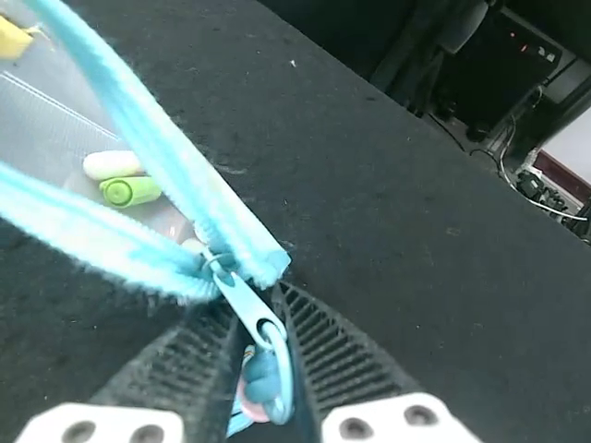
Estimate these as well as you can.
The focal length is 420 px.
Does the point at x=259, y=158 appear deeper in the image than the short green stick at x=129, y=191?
Yes.
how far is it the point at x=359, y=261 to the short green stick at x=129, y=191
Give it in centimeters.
The distance is about 17.4 centimeters.
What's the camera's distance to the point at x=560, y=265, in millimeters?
377 millimeters from the camera.
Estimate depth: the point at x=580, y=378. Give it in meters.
Close to 0.326 meters.
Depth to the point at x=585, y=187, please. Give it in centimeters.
Estimated at 156.7 centimeters.
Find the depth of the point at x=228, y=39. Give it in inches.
16.1 inches from the camera.
